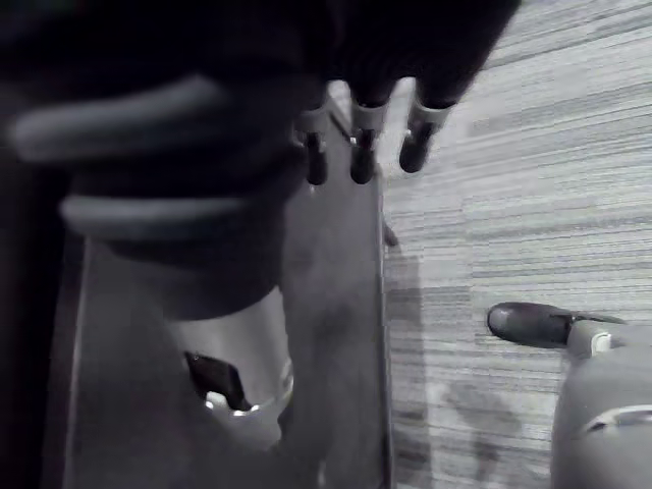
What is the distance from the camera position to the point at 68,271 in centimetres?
9.4

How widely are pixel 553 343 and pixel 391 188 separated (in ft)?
1.307

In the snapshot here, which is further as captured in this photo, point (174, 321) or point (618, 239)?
point (618, 239)

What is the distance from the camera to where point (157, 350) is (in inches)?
4.30

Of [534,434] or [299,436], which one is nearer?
[299,436]

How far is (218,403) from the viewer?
0.073 metres

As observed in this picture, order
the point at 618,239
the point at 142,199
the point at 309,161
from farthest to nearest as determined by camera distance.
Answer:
the point at 618,239, the point at 309,161, the point at 142,199

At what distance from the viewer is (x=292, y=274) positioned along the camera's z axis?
210 mm

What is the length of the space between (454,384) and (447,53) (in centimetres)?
60.3

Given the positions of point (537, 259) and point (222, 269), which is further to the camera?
point (537, 259)

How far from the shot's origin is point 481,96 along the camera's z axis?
61.4 cm

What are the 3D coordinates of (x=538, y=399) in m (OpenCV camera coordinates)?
(0.358, 0.233, 0.494)

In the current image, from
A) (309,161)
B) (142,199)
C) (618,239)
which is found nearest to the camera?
(142,199)

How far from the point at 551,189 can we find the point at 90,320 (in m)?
0.660

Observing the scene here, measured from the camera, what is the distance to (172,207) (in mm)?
53

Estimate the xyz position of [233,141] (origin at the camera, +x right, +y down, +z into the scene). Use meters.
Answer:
(-0.014, -0.019, 0.051)

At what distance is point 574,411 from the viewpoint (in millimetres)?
182

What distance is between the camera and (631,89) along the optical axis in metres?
0.502

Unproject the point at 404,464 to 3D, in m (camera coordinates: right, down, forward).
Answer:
(0.162, 0.384, 0.565)

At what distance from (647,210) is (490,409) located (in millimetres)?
404

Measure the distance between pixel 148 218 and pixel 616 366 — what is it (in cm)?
29.5

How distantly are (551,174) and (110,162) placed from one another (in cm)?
67.0

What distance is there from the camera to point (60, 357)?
0.275 feet
